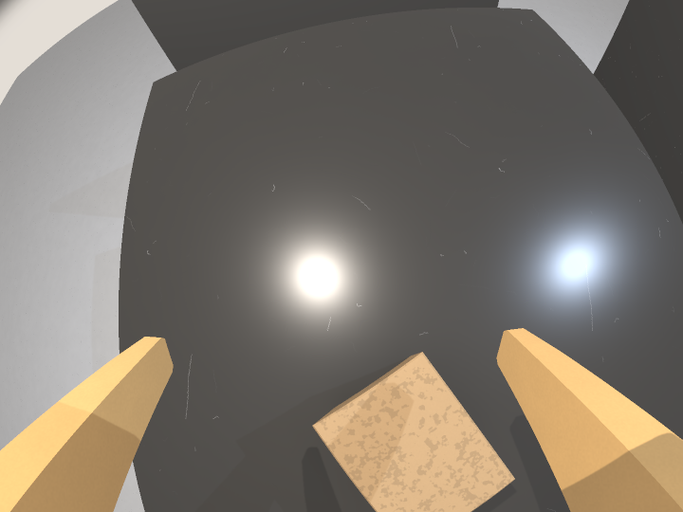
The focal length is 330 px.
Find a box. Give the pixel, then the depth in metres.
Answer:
[413, 444], 0.117 metres

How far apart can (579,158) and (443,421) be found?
0.795 ft

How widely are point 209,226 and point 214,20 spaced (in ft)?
1.125

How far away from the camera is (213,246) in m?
0.233

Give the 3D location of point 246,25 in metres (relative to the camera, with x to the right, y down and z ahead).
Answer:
(-0.139, -0.336, 0.378)

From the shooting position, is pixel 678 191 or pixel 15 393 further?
pixel 15 393

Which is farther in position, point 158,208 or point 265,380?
point 158,208

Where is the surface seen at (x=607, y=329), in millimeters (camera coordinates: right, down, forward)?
(189, 52, 173)

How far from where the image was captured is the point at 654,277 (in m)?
0.177

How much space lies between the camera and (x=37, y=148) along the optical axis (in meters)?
1.631

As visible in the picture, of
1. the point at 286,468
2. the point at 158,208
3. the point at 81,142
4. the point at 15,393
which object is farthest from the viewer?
the point at 81,142

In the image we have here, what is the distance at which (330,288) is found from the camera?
0.692 feet

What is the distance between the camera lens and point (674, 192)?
31.4 centimetres

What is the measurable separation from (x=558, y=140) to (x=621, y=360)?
0.610 feet

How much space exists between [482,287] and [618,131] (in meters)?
0.232

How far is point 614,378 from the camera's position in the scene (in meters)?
0.161

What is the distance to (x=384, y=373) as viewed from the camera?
189 millimetres

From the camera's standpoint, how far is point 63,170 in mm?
1441
